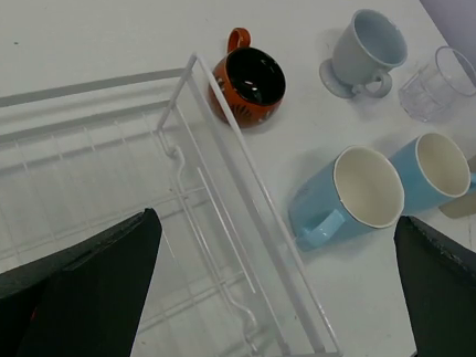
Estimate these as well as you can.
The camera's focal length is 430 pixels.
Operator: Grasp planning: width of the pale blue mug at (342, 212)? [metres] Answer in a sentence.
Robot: The true width of the pale blue mug at (342, 212) is 0.074 metres.
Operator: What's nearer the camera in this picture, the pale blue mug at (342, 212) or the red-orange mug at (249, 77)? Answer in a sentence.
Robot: Measured from the camera, the closer of the pale blue mug at (342, 212) and the red-orange mug at (249, 77) is the pale blue mug.
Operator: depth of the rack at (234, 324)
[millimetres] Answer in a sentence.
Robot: The rack at (234, 324) lies at roughly 409 millimetres from the camera.
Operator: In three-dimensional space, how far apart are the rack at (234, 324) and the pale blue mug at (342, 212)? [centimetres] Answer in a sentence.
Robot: The estimated distance from the pale blue mug at (342, 212) to the rack at (234, 324) is 14.9 centimetres.
